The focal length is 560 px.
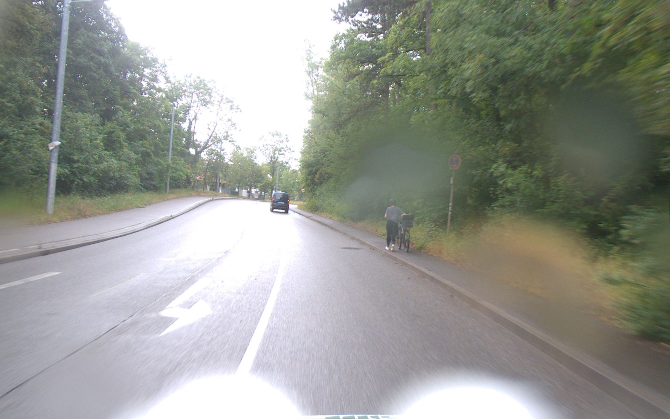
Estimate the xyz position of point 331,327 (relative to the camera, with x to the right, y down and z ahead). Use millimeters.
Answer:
(-115, 1479, 7197)

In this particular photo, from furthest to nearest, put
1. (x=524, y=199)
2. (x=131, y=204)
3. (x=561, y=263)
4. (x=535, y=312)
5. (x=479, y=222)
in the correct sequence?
1. (x=131, y=204)
2. (x=479, y=222)
3. (x=524, y=199)
4. (x=561, y=263)
5. (x=535, y=312)

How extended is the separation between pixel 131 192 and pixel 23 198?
20.1 meters

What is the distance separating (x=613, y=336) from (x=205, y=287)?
22.3 feet

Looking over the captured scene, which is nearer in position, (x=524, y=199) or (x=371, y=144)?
(x=524, y=199)

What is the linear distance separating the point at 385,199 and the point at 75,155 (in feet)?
57.7

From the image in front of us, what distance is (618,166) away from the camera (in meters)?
12.5

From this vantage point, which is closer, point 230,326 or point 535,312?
point 230,326

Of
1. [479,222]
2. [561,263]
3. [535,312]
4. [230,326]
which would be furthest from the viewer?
[479,222]

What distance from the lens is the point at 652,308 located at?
6.38 metres

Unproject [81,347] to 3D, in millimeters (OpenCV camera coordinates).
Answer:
(-2743, 1431, 5963)

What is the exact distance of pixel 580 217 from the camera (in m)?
12.1

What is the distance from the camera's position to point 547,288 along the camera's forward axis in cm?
952

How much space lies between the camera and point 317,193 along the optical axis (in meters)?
56.9

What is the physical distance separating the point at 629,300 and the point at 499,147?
7928 millimetres

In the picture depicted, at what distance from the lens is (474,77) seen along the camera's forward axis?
42.1 feet

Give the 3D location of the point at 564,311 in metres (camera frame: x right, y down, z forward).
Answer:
(3.13, 1.40, 7.89)

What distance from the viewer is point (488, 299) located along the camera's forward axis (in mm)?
8849

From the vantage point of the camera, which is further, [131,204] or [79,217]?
[131,204]

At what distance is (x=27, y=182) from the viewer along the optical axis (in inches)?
1052

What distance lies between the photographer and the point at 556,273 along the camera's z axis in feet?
30.8

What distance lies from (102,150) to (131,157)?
159 inches

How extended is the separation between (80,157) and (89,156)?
0.84 m
